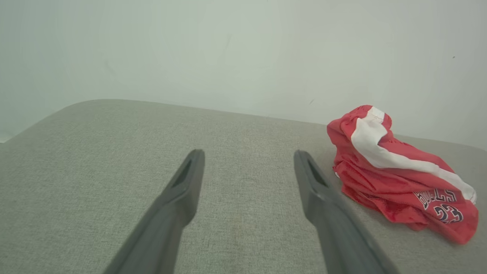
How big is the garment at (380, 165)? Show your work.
Physical span ≈ 20.5 cm
Edge pixels: (329, 123), (469, 239)
Span in the image = sqrt((469 - 329)^2 + (239 - 123)^2) = 182 px
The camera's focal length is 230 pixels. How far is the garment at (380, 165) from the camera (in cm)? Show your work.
Depth = focal length * physical span / span in the image = 230 * 20.5 / 182 = 25.9 cm
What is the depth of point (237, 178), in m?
0.28
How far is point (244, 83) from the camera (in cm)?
64.7
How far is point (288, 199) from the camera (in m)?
0.27
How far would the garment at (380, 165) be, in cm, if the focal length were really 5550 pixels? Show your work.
Depth = focal length * physical span / span in the image = 5550 * 20.5 / 182 = 625.1 cm
